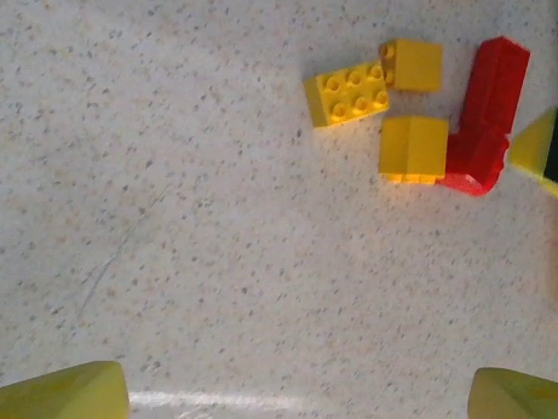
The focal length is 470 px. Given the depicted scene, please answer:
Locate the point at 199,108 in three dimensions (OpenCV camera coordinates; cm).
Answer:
(-4.6, -5.8, 27.5)

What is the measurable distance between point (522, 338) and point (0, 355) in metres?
0.393

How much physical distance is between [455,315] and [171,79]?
27.5cm

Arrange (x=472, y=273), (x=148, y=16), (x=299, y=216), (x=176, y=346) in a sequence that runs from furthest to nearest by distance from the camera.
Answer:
(x=472, y=273)
(x=299, y=216)
(x=176, y=346)
(x=148, y=16)

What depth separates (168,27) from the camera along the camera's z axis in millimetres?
264

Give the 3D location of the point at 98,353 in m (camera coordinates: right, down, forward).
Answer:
(-0.102, 0.081, 0.266)

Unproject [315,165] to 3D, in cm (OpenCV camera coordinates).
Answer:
(2.4, -2.9, 30.8)

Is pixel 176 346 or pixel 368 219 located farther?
pixel 368 219

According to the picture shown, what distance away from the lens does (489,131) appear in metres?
0.325

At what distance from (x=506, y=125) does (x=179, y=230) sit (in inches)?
9.56

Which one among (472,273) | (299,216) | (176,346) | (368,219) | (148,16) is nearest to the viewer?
(148,16)

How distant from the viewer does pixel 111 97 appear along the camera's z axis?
0.256m

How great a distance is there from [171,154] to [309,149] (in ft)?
0.289

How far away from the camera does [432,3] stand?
0.332 metres

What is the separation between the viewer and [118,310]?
0.268 m

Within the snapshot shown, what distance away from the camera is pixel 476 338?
0.381 m

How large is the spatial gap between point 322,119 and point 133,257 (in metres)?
0.139

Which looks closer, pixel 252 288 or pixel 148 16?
pixel 148 16

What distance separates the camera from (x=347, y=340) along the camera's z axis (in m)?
0.331

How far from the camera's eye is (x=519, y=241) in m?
0.390

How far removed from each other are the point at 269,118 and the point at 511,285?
255 millimetres

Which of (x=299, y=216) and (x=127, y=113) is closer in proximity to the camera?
(x=127, y=113)

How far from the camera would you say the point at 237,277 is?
0.966 ft
